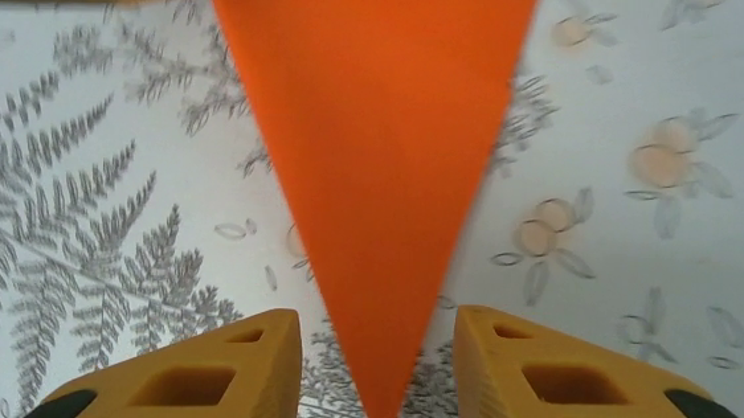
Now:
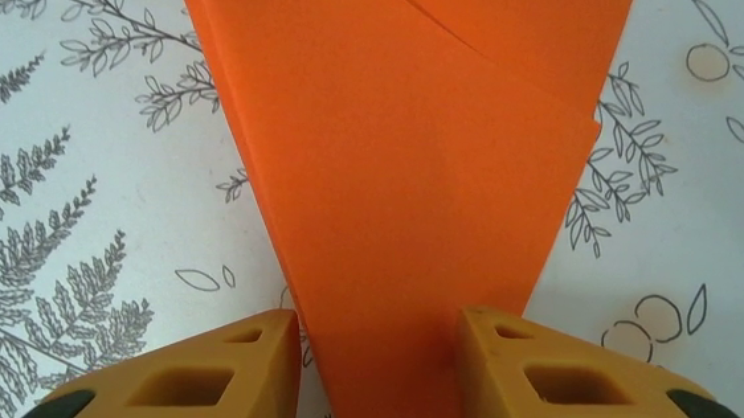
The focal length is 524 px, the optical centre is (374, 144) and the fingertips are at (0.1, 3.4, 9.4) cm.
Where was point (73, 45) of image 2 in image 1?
[132, 85]
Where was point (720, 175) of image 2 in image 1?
[589, 107]
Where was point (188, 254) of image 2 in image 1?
[222, 214]
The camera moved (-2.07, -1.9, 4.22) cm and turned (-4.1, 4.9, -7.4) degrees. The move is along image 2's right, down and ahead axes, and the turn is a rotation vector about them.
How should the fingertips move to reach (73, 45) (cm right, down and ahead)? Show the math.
In image 1: (132, 85)
Lens distortion: small
Without the rotation = (132, 85) rotated by (4.1, -4.9, 7.4) degrees = (85, 8)
Shift in y = 8 - 45 = -37 px
Pixels from centre = 8 - 144 = -136 px
Depth = (focal length * move down - pixels from centre * move ahead) / shift = (524 * (-1.9) - (-136) * 4.22) / (-37) = (-995.6 - (-573.92)) / (-37) = -421.68 / (-37) = 11.4 cm
Right of the camera = (x - centre x) * depth / focal length = (73 - 374) * 11.4 / 524 = -6.5 cm
Down from the camera = (y - centre y) * depth / focal length = (45 - 144) * 11.4 / 524 = -2.2 cm
From the fingertips = (right, down, depth) - fingertips = (-6.5, -2.2, 11.4) - (0.1, 3.4, 9.4) = (-6.6, -5.6, 2.0) cm
Between the fingers? no
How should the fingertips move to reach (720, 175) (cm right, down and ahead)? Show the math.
In image 1: (589, 107)
Lens distortion: small
Without the rotation = (589, 107) rotated by (4.1, -4.9, 7.4) degrees = (545, 95)
Shift in x = 545 - 720 = -175 px
Pixels from centre = 545 - 374 = 171 px
Depth = (focal length * move right - pixels from centre * move ahead) / shift = (524 * (-2.07) - 171 * 4.22) / (-175) = (-1084.68 - 721.62) / (-175) = -1806.3 / (-175) = 10.3 cm
Right of the camera = (x - centre x) * depth / focal length = (720 - 374) * 10.3 / 524 = 6.8 cm
Down from the camera = (y - centre y) * depth / focal length = (175 - 144) * 10.3 / 524 = 0.6 cm
From the fingertips = (right, down, depth) - fingertips = (6.8, 0.6, 10.3) - (0.1, 3.4, 9.4) = (6.7, -2.8, 0.9) cm
Between the fingers? no
